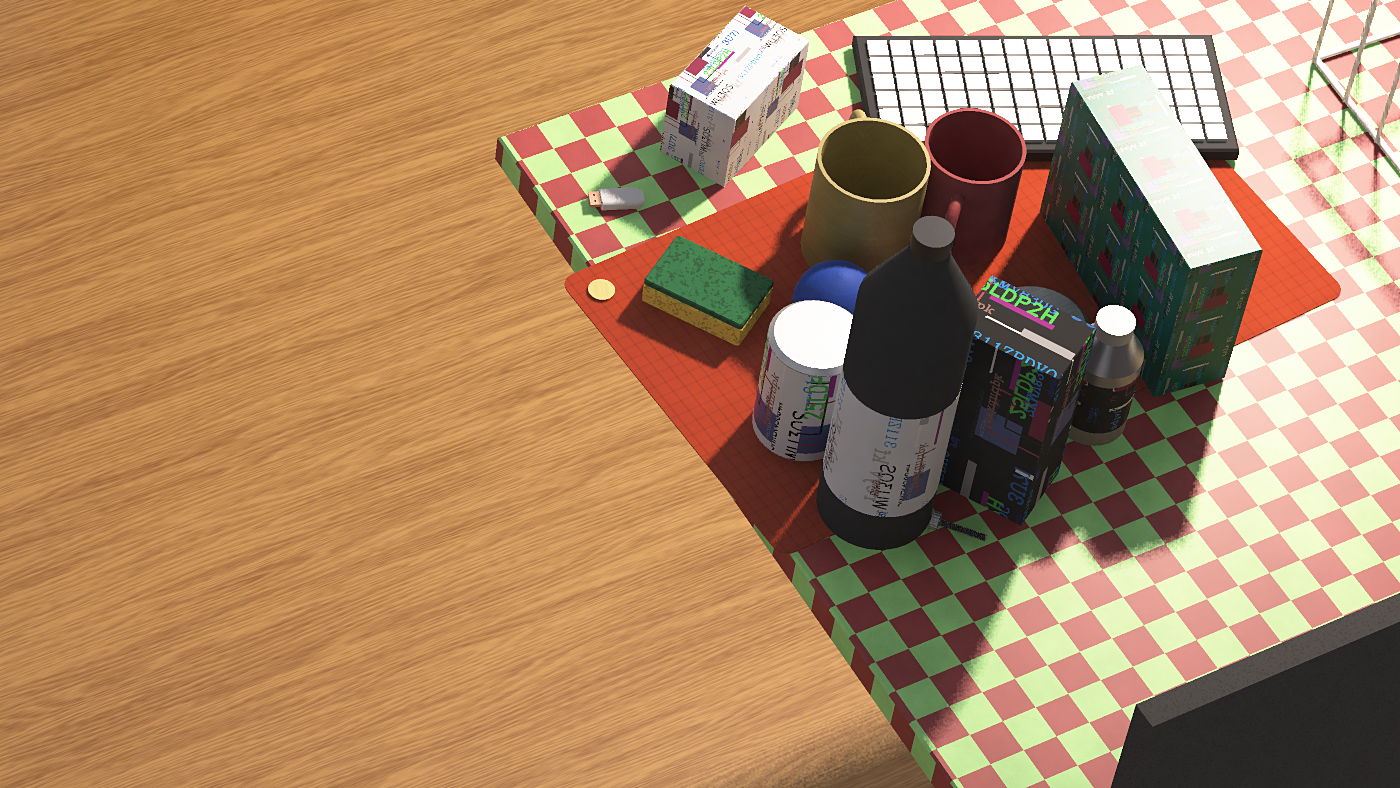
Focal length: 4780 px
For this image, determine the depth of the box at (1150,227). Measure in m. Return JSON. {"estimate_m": 3.63}
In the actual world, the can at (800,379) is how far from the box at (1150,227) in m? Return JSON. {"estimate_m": 0.30}
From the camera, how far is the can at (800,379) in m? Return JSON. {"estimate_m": 3.55}
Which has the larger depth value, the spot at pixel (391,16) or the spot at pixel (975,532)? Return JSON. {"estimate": "spot at pixel (391,16)"}
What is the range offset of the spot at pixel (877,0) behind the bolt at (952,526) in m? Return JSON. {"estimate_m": 1.65}
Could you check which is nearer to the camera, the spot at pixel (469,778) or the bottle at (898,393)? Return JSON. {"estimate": "bottle at (898,393)"}
